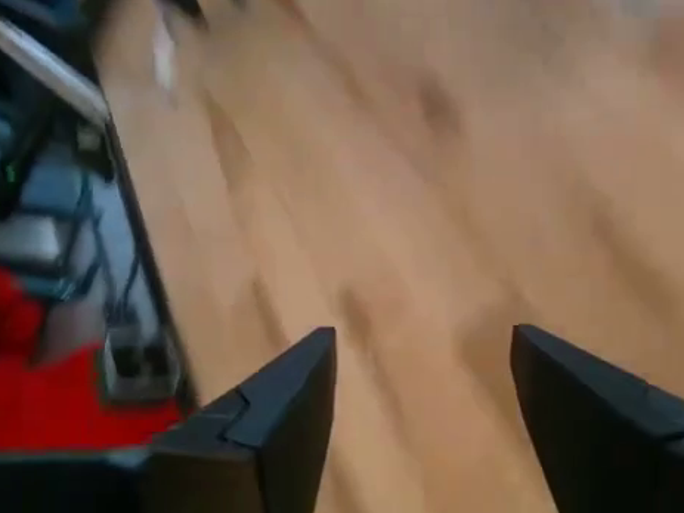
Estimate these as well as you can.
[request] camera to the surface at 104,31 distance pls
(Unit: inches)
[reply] 22.0 inches or so.
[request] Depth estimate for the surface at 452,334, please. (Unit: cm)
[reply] It's roughly 20.8 centimeters from the lens.
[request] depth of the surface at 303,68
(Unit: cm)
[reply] Roughly 31.1 centimeters.
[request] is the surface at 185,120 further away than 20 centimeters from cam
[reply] yep
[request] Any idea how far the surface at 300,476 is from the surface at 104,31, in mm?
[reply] 618 millimeters or so.
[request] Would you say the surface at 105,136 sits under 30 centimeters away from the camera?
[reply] nope
